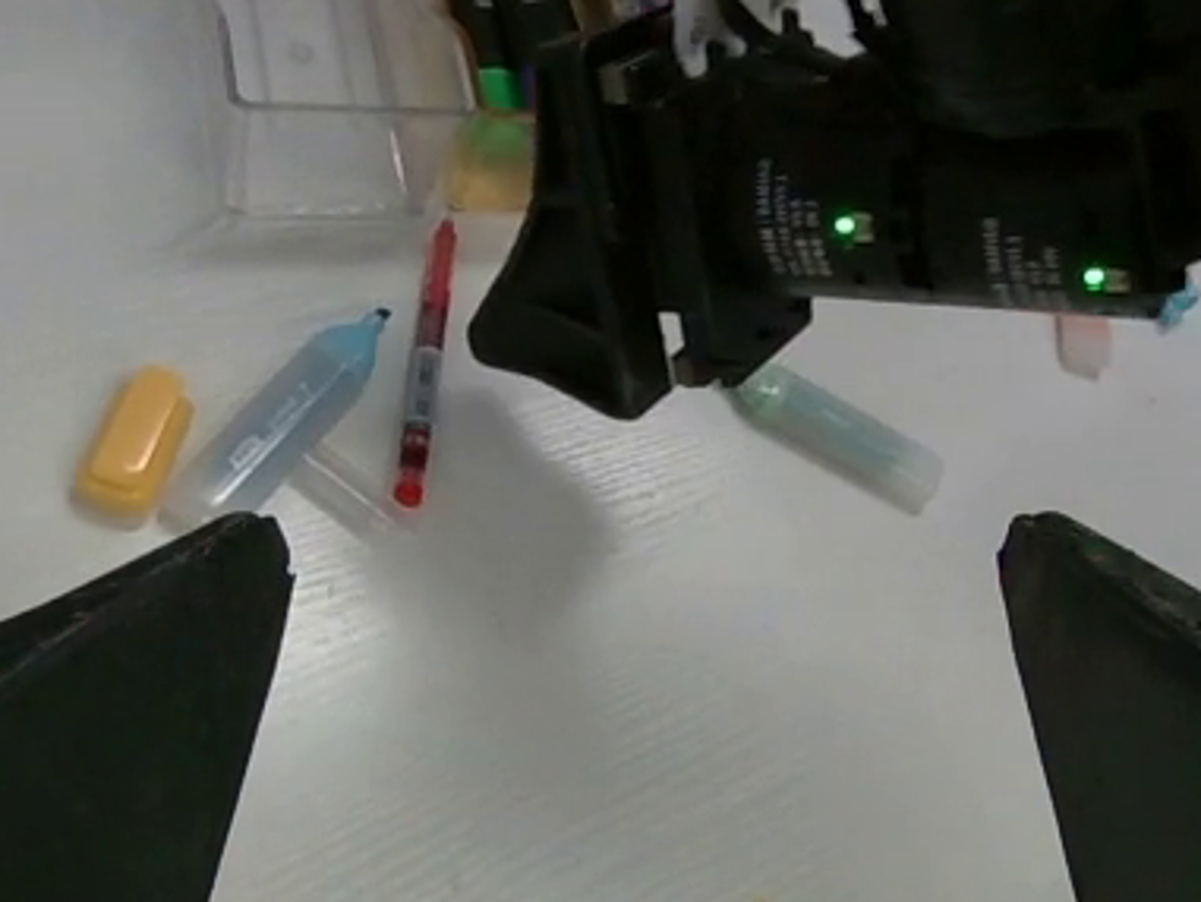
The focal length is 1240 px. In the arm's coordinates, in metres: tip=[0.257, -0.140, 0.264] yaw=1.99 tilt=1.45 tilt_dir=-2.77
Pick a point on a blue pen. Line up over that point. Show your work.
Blue pen: at (244, 465)
Where the gripper would land: (349, 895)
Gap right in the image ≈ -0.052 m
Gap up in the image ≈ 0.122 m
Image right, in the arm's axes = (cos(yaw), sin(yaw)) = (cos(1.99), sin(1.99)) = (-0.407, 0.913)
Image up, in the arm's axes = (-sin(yaw), cos(yaw)) = (-0.913, -0.407)
Move = gap right · image right + gap up · image up = -0.052 · (-0.407, 0.913) + 0.122 · (-0.913, -0.407) = (-0.090, -0.097) m
New position = tip + move = (0.257, -0.140) + (-0.090, -0.097) = (0.167, -0.237) m
Length of the move = √((-0.090)² + (-0.097)²) = 0.132 m
Already lined up (within 0.02 m)? 0.132 ≥ 0.02, so no
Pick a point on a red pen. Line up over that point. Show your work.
Red pen: at (423, 367)
Where the gripper would land: (349, 895)
Gap right in the image ≈ 0.000 m
Gap up in the image ≈ 0.173 m
Image right, in the arm's axes = (cos(yaw), sin(yaw)) = (cos(1.99), sin(1.99)) = (-0.407, 0.913)
Image up, in the arm's axes = (-sin(yaw), cos(yaw)) = (-0.913, -0.407)
Move = gap right · image right + gap up · image up = 0.000 · (-0.407, 0.913) + 0.173 · (-0.913, -0.407) = (-0.158, -0.070) m
New position = tip + move = (0.257, -0.140) + (-0.158, -0.070) = (0.099, -0.210) m
Length of the move = √((-0.158)² + (-0.070)²) = 0.173 m
Already lined up (within 0.02 m)? 0.173 ≥ 0.02, so no
